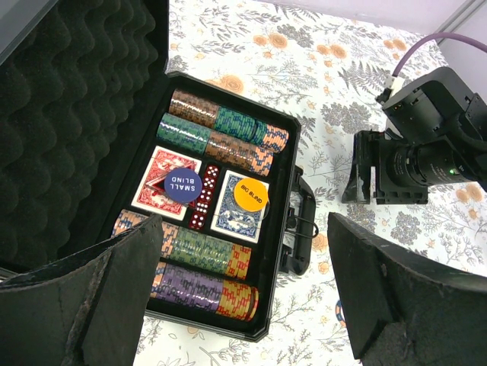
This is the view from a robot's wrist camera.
range to the yellow button at (x=251, y=196):
40.1 centimeters
sideways offset of the yellow button at (x=251, y=196) from fingertips:
0.7 centimeters right
